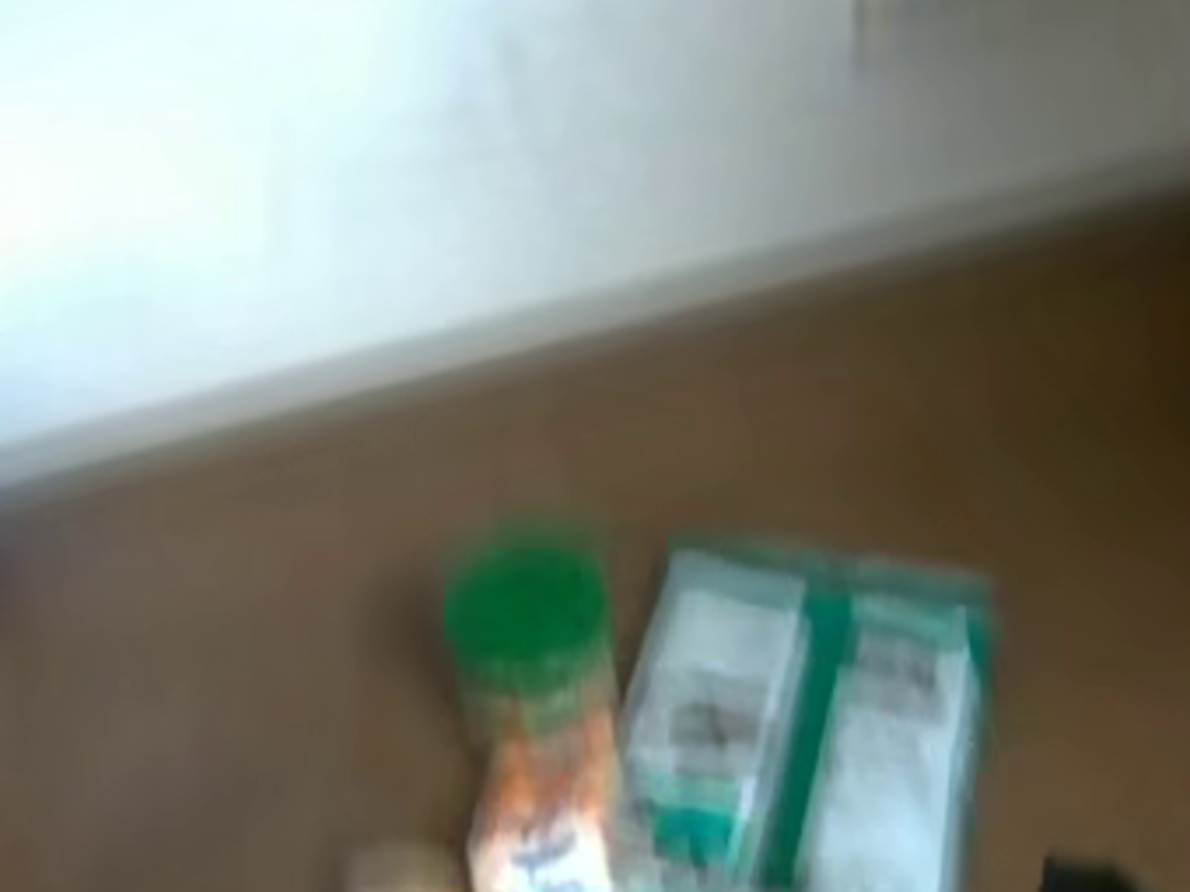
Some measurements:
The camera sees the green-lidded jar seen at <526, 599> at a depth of 17.5 inches.
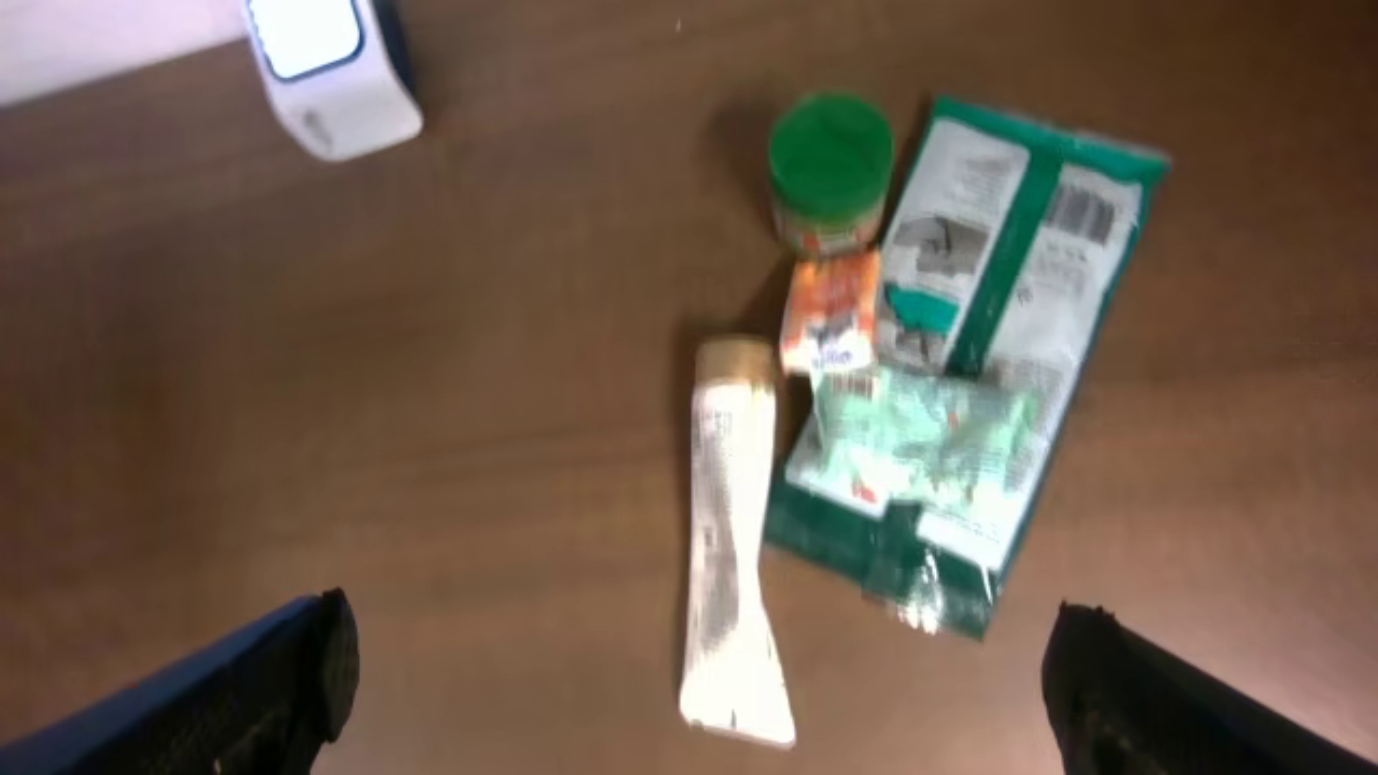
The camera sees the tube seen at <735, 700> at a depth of 15.5 inches.
